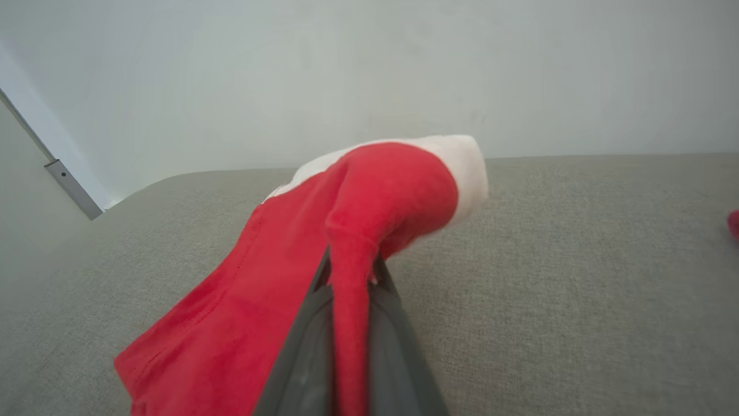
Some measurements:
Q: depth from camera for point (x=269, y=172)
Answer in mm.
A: 419
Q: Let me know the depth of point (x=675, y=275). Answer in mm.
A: 162
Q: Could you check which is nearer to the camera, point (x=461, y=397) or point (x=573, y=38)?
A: point (x=461, y=397)
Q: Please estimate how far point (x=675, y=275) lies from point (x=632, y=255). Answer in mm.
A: 23
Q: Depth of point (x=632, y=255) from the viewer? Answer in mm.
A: 180
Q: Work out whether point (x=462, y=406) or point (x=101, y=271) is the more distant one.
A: point (x=101, y=271)
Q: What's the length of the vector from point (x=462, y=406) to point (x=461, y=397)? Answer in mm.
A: 4
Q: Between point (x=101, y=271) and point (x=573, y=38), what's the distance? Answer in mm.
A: 587
